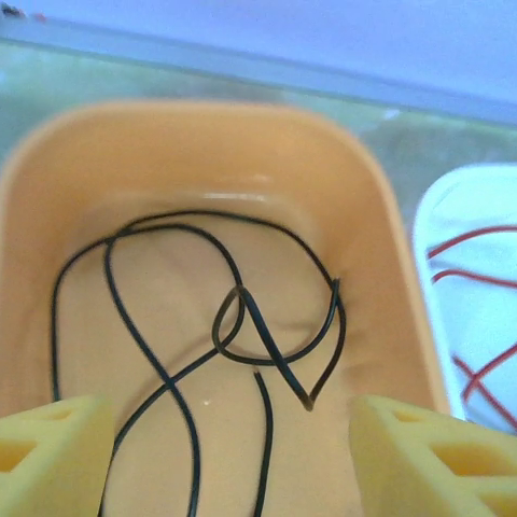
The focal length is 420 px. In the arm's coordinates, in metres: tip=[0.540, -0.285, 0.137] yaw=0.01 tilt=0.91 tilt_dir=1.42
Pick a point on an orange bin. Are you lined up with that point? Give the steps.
Orange bin: at (172, 119)
Where the gripper would land if lowered vertically: (183, 408)
Error right in the image ≈ -0.017 m
Error up in the image ≈ 0.116 m
Image right, in the arm's axes = (cos(yaw), sin(yaw)) = (cos(0.01), sin(0.01)) = (1.000, 0.010)
Image up, in the arm's axes = (-sin(yaw), cos(yaw)) = (-0.010, 1.000)
Move = error right * image right + error up * image up = -0.017 * (1.000, 0.010) + 0.116 * (-0.010, 1.000) = (-0.018, 0.116) m
Target = tip + move = (0.540, -0.285) + (-0.018, 0.116) = (0.522, -0.169) m
Distance to move = sqrt((-0.018)^2 + 0.116^2) = 0.117 m
Lined up (within 0.02 m)? 0.117 >= 0.02, so no
